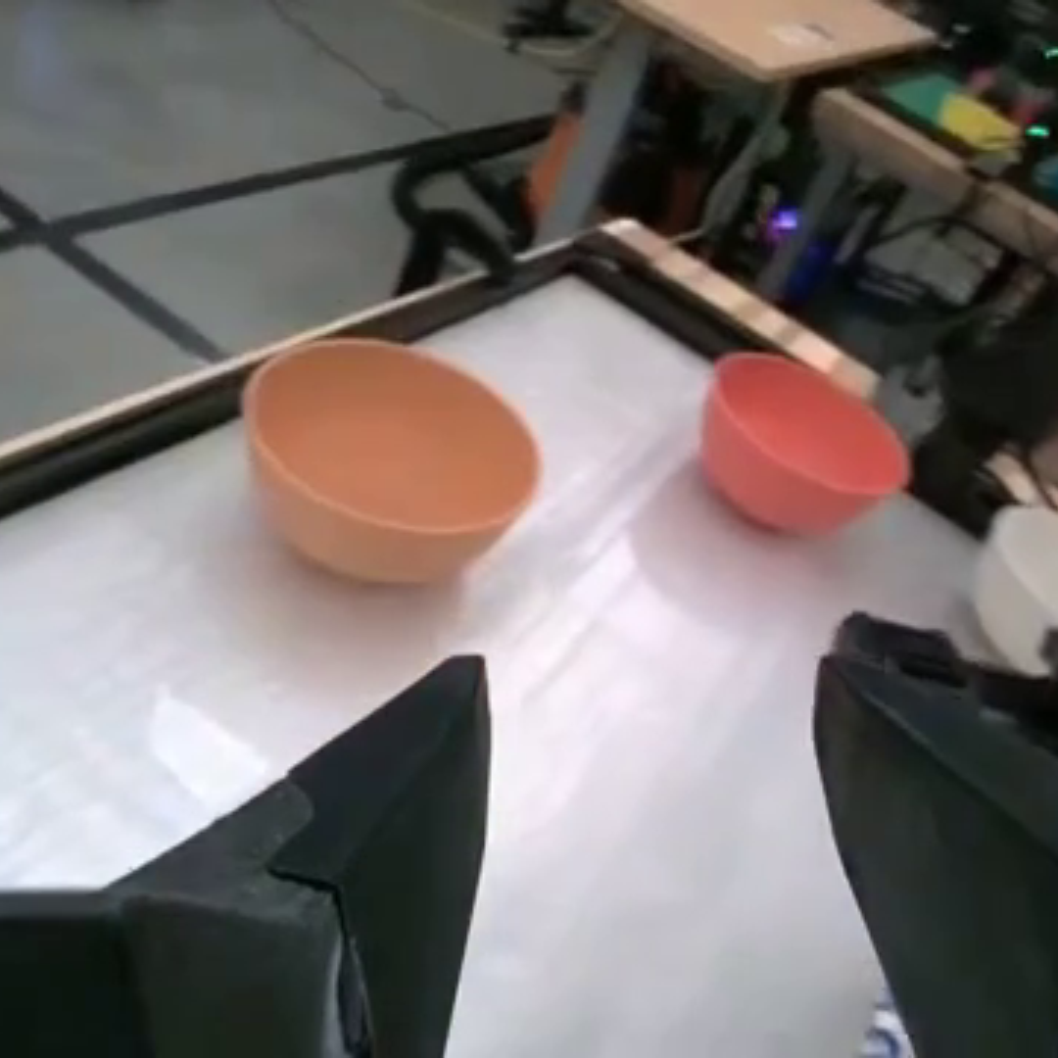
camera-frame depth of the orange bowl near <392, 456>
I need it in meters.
0.546 meters

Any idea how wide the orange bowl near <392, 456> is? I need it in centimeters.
15.2 centimeters

